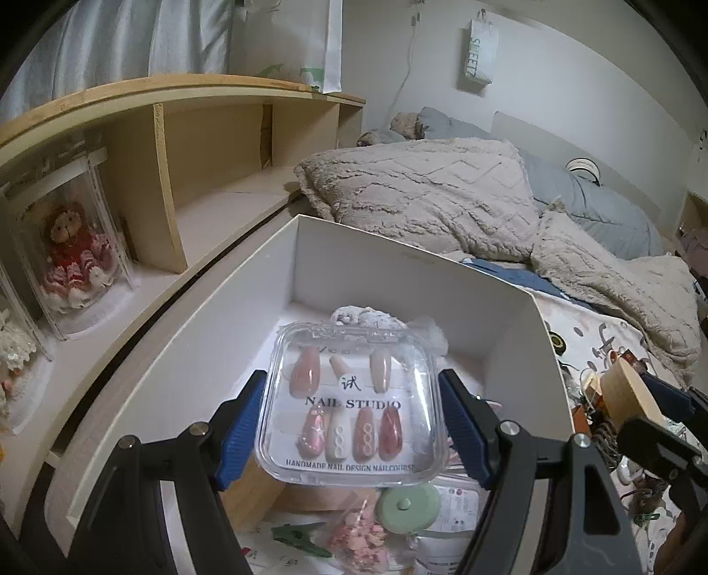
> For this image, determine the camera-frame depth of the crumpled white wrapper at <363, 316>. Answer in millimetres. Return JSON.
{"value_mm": 270}
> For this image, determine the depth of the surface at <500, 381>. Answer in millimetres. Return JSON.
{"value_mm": 255}
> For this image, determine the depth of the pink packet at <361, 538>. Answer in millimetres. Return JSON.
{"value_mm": 136}
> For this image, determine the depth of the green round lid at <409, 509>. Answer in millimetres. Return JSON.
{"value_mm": 153}
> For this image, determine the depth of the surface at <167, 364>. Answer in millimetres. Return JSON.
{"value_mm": 122}
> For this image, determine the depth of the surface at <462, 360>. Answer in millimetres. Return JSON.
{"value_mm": 310}
